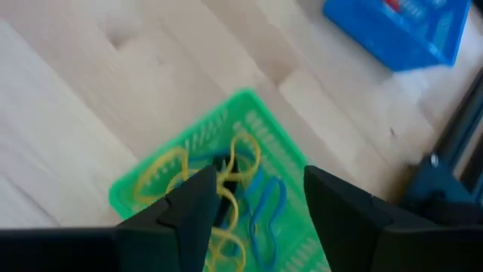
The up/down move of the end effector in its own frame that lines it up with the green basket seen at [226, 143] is 0.8 inches down.
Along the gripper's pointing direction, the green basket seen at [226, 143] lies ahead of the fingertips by 3.4 inches.
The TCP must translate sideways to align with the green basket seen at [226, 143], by 0.9 inches left.
